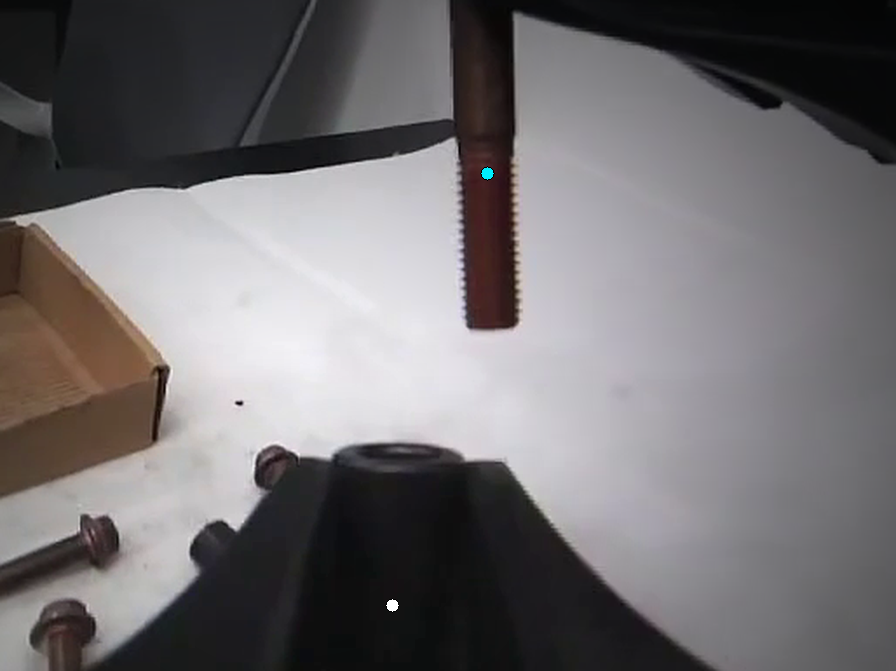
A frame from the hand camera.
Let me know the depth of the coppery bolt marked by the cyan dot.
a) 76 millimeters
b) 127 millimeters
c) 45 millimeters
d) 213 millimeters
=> b) 127 millimeters
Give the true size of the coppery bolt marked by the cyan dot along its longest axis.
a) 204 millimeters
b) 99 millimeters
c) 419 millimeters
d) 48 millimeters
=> d) 48 millimeters
